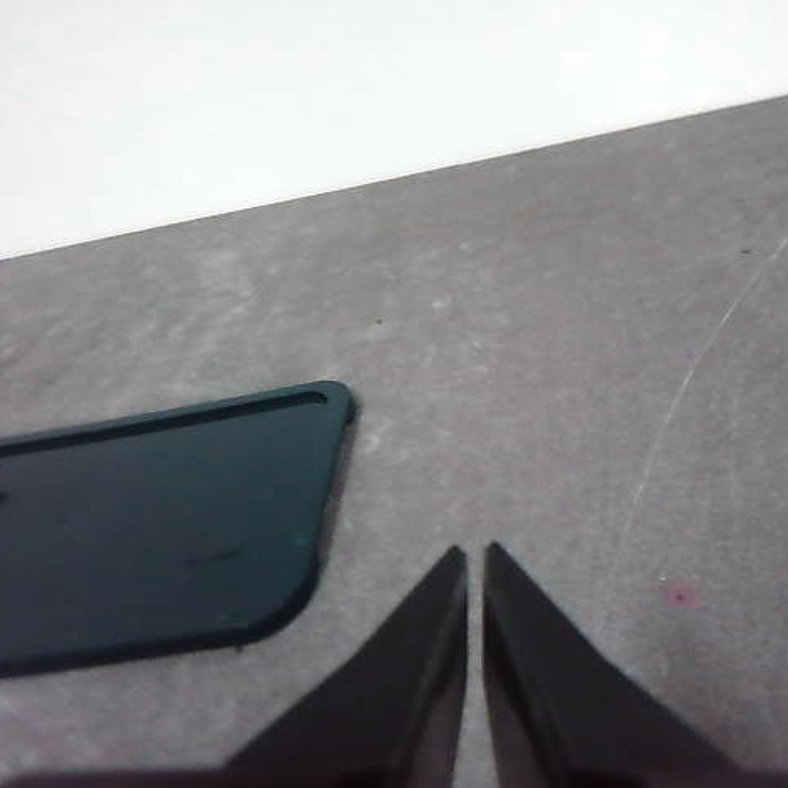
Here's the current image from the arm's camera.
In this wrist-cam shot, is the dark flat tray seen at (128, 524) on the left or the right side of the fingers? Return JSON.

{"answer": "left"}

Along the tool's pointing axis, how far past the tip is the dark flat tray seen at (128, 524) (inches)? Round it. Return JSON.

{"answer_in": 8}

